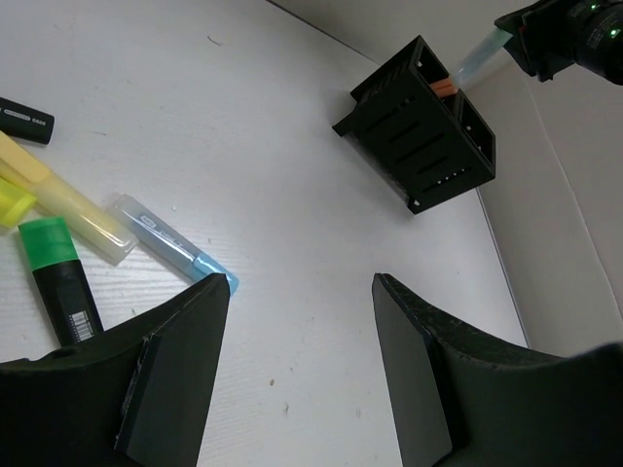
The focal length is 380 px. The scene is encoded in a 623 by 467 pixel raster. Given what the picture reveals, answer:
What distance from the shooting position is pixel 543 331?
2.436 feet

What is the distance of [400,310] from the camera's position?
101mm

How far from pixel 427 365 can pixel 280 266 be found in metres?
0.308

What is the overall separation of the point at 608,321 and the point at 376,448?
1.778ft

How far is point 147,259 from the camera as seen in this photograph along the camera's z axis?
29.6cm

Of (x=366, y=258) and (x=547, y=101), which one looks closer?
(x=366, y=258)

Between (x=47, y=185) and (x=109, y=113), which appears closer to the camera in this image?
(x=47, y=185)

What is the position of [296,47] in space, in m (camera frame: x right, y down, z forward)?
(-0.025, -0.270, 0.533)

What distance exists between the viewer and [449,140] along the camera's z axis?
0.474 m

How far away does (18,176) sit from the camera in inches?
9.60

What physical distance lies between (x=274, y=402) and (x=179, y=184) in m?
0.207

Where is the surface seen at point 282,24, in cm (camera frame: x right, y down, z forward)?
(-4.4, -30.1, 53.1)

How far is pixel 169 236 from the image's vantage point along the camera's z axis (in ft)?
1.001

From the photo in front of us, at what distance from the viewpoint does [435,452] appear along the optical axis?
0.254 ft

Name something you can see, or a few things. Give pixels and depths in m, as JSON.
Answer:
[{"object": "marker", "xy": [60, 281], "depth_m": 0.239}]

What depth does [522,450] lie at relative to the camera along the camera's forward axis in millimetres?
49

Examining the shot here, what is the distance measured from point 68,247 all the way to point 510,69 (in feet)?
2.869

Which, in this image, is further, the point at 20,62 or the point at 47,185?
the point at 20,62
